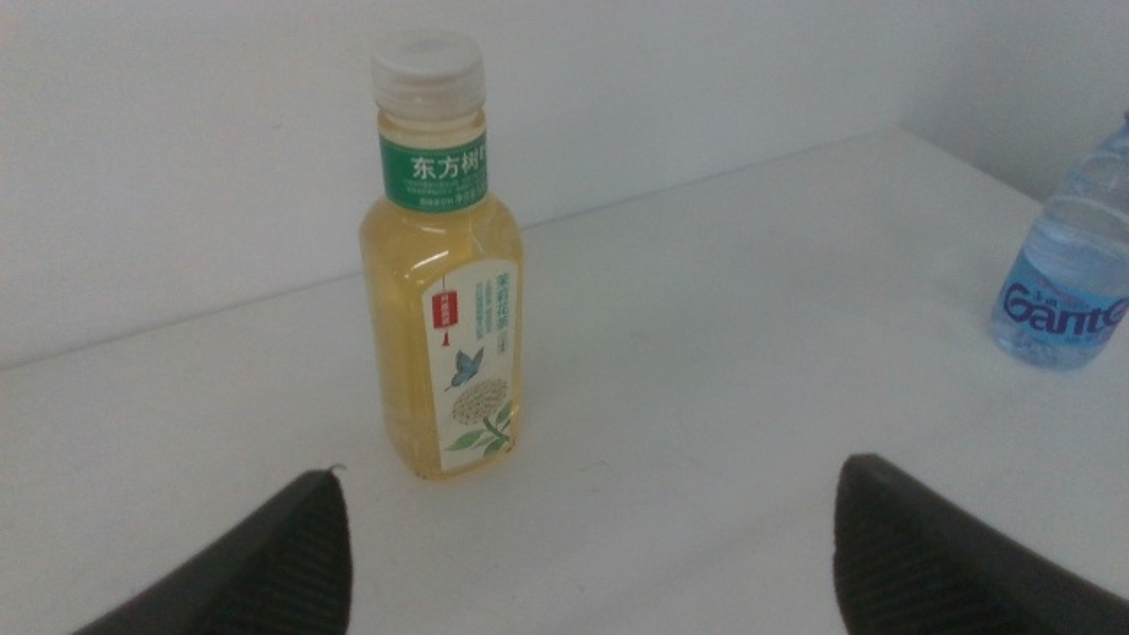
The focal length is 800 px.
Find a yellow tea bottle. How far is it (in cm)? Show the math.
Position in the image: (445, 284)
Edges: (364, 264), (521, 241)
Apparent span = √((521 - 364)² + (264 - 241)²) = 159 px
Real span ≈ 6.6 cm
Depth = focal length × real span / apparent span = 800 × 6.6 / 159 = 33.2 cm
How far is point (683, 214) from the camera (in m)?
0.607
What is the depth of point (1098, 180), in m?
0.411
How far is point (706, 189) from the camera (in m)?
0.634
